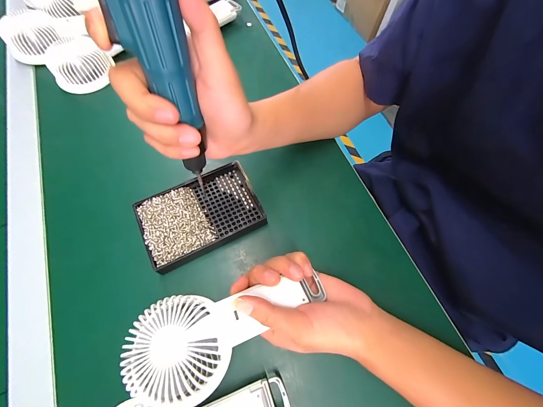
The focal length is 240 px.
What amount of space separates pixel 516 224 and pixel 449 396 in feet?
0.614

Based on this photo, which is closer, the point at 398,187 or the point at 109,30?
the point at 109,30

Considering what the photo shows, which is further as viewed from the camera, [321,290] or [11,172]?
[11,172]

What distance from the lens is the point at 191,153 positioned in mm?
197

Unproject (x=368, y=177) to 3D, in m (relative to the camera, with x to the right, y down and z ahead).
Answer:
(0.158, -0.043, 0.394)

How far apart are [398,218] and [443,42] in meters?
0.227

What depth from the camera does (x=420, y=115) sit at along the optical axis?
0.990 ft

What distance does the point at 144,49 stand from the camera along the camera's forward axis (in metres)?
0.145

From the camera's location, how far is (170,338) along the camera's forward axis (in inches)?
7.69

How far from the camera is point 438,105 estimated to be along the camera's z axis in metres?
0.272

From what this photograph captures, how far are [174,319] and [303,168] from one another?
237 millimetres

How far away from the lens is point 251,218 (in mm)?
294

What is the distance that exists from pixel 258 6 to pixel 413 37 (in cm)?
195.6

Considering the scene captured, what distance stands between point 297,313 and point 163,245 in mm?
163

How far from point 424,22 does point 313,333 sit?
1.000ft

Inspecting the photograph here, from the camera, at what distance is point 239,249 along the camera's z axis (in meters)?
0.293

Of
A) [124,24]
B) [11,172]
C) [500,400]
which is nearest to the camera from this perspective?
[124,24]

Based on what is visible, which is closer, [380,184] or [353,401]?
[353,401]

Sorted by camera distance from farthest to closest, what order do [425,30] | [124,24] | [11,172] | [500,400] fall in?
[11,172] > [425,30] > [500,400] > [124,24]

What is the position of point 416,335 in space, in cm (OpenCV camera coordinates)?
(13.6, 12.4, 22.5)

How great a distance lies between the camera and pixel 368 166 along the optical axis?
420 millimetres

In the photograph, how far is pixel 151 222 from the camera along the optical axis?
0.910 feet

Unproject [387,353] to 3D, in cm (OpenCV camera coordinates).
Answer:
(9.7, 12.5, 20.0)
